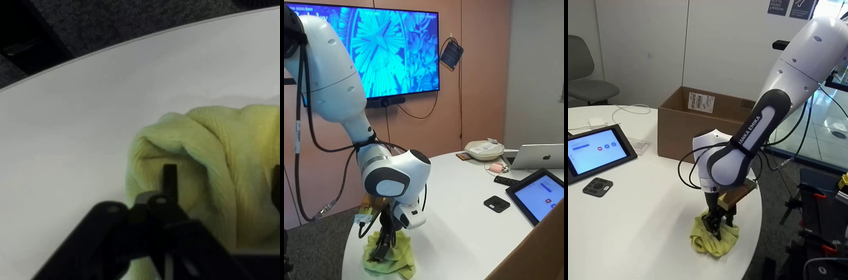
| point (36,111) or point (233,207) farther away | Point (36,111). |
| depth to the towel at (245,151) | 15.9 centimeters. |
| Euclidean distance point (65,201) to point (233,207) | 10.5 centimeters. |
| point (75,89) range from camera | 20.8 centimeters. |
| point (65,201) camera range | 19.9 centimeters. |
